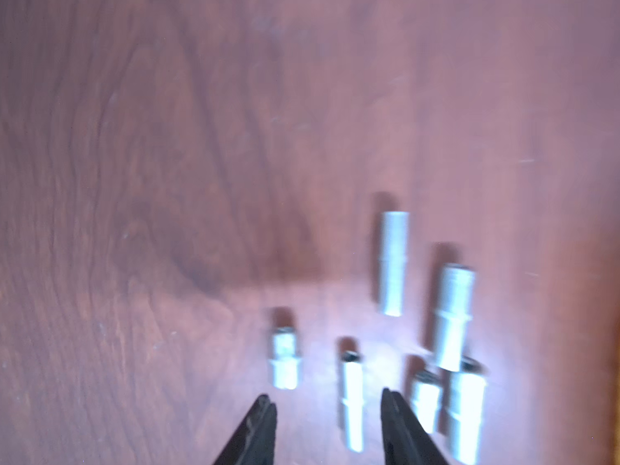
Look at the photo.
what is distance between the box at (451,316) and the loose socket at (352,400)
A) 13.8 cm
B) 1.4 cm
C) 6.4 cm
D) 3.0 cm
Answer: C) 6.4 cm
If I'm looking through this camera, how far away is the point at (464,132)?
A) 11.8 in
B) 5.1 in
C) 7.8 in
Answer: B) 5.1 in
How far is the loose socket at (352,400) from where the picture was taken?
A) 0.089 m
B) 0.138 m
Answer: B) 0.138 m
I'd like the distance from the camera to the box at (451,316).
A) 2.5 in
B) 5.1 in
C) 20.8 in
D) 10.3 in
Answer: B) 5.1 in
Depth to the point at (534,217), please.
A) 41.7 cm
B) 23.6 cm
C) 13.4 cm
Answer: C) 13.4 cm
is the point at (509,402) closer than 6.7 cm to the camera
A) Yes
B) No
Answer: B) No
